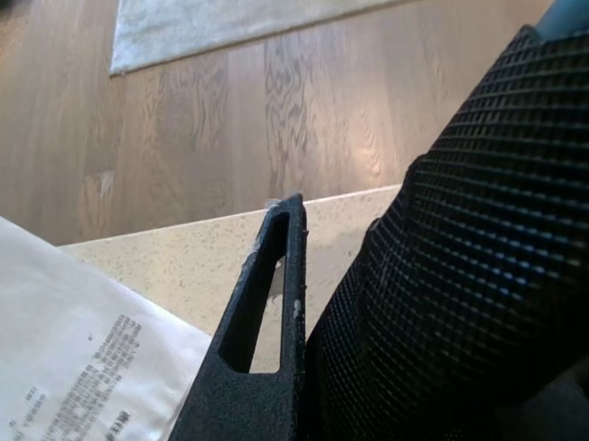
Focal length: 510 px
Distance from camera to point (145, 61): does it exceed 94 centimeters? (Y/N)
Y
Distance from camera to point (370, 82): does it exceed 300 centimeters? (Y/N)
N
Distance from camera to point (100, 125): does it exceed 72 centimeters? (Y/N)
Y
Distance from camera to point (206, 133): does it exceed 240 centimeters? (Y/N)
N
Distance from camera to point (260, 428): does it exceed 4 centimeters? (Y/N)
Y
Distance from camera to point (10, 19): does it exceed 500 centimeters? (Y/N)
N
